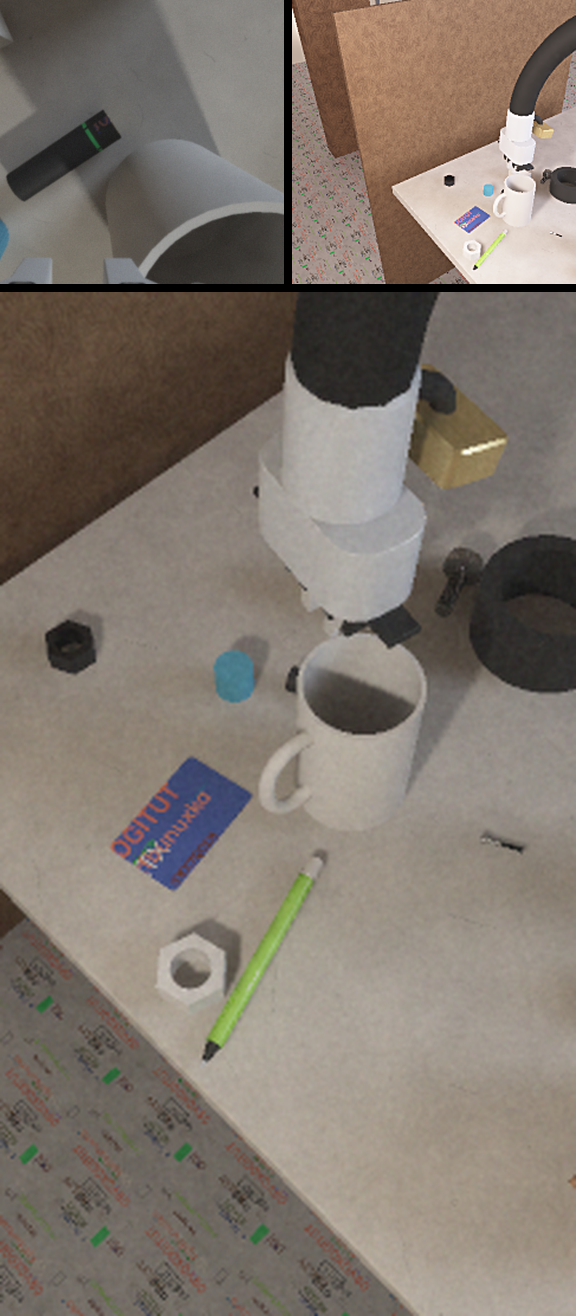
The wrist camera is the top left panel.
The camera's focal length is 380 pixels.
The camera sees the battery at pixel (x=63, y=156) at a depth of 0.19 metres.
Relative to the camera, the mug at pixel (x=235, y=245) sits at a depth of 0.21 metres.
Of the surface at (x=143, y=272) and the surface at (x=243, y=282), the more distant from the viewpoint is the surface at (x=243, y=282).
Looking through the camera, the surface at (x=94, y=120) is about 0.20 metres away.
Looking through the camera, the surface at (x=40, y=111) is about 0.21 metres away.
